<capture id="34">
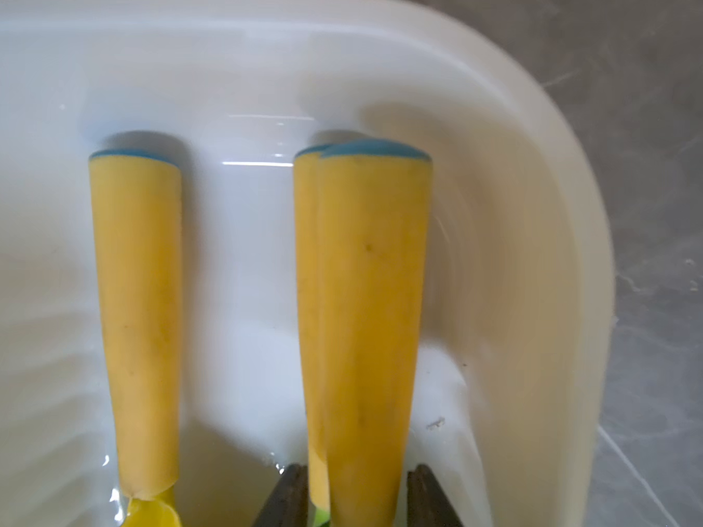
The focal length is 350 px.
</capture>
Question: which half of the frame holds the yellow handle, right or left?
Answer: left

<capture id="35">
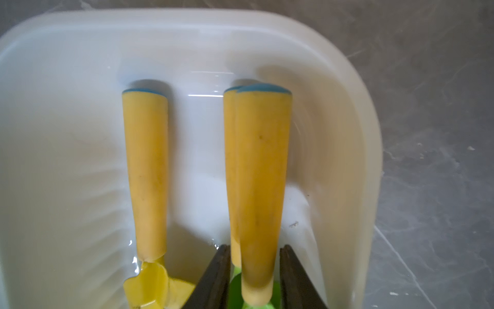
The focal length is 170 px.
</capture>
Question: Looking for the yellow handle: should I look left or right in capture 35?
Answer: left

